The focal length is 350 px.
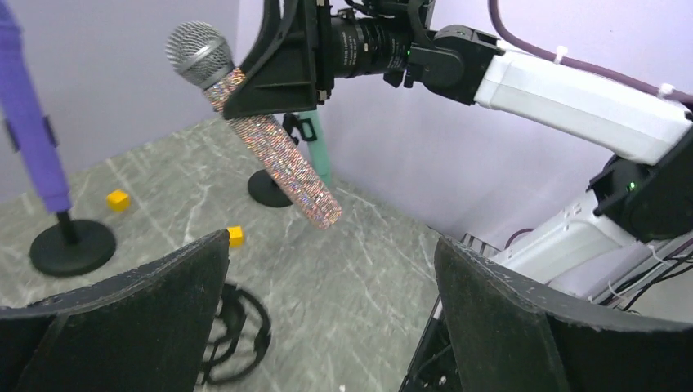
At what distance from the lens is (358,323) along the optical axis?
0.586m

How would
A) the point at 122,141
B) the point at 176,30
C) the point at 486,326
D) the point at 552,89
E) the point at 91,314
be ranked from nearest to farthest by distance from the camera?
1. the point at 91,314
2. the point at 486,326
3. the point at 176,30
4. the point at 552,89
5. the point at 122,141

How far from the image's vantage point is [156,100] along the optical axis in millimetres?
759

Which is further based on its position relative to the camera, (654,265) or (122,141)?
(122,141)

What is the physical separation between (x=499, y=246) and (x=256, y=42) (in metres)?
0.705

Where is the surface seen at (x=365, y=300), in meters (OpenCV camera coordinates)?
(0.036, 0.182, 0.625)

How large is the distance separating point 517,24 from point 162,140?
0.764 meters

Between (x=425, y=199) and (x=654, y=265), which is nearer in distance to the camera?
(x=654, y=265)

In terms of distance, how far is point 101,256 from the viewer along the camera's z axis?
543mm

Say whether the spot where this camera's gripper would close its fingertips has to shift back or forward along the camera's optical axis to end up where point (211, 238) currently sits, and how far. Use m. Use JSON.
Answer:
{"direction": "back", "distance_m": 0.019}

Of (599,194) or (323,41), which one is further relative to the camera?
(599,194)

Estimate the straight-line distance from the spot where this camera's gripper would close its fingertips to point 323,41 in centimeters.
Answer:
21.8

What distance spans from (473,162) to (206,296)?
709 mm

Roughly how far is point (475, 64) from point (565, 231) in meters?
0.223

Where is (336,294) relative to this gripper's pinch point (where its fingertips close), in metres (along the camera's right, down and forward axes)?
(-0.010, 0.151, 0.470)

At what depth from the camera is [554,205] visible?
0.712 meters

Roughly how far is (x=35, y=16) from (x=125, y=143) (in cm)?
27.4

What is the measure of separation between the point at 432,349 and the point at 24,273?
24.75 inches

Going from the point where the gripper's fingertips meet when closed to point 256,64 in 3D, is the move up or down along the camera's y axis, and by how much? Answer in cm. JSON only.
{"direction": "up", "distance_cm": 13.3}

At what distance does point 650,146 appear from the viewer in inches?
12.53

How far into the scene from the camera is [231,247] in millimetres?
637

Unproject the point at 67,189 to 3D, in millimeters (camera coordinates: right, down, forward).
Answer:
(-333, -10, 417)

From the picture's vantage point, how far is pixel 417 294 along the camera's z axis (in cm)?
66.5

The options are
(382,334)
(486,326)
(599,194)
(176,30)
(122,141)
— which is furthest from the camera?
(122,141)

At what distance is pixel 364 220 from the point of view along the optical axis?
2.568 feet

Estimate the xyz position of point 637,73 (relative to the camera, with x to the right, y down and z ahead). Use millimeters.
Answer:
(463, -199, 555)

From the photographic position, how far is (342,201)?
2.661 ft
